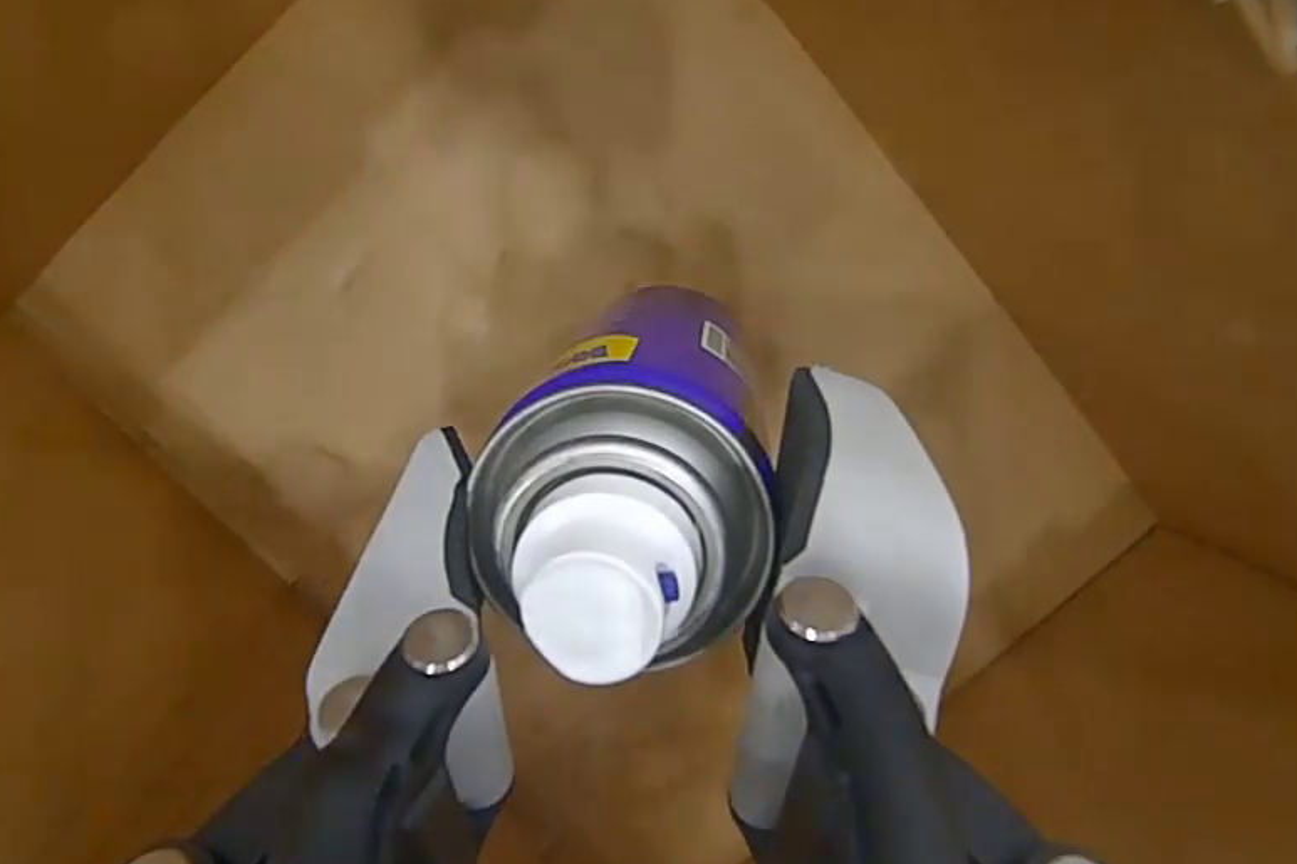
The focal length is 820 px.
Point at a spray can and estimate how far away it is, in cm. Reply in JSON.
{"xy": [621, 494], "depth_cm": 9.6}
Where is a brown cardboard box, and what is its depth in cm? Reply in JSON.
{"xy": [249, 39], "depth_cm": 22.2}
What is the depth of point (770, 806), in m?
0.094
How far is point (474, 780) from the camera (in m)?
0.092
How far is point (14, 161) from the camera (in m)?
0.183
